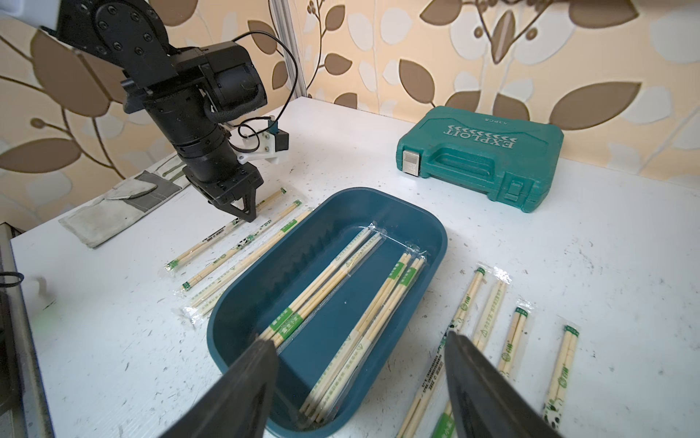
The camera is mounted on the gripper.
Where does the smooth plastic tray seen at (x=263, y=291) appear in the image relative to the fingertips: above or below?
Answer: Above.
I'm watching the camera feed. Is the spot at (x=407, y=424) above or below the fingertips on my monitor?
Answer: Below.
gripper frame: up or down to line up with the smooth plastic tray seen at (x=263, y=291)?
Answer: Down.
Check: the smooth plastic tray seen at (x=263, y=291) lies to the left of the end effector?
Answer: Yep.
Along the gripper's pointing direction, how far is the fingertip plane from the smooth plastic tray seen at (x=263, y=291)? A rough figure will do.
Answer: 16 centimetres.
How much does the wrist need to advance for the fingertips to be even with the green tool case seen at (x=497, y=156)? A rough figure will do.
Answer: 33 centimetres.
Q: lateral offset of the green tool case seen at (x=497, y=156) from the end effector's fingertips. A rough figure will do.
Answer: 22 centimetres right.
